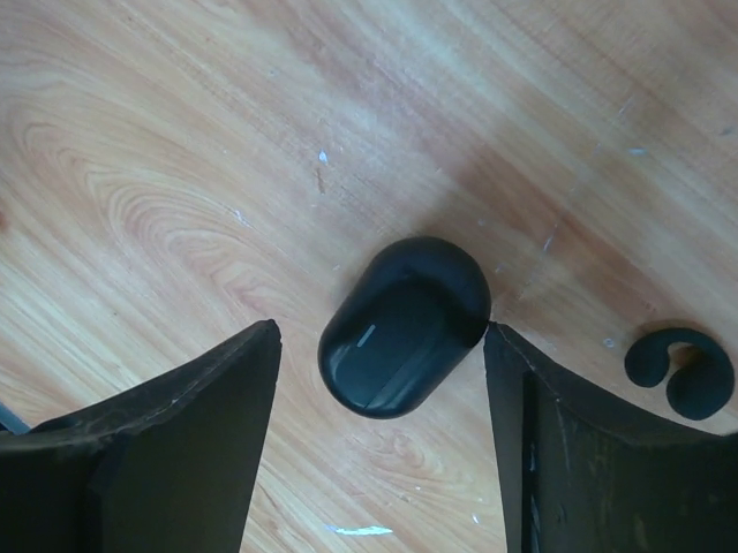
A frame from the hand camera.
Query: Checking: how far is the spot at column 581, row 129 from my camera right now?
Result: 4.9 inches.
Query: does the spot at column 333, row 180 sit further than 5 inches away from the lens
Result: Yes.
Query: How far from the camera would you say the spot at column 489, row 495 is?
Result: 7.2 inches.
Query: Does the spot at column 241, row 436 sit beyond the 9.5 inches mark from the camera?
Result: No.
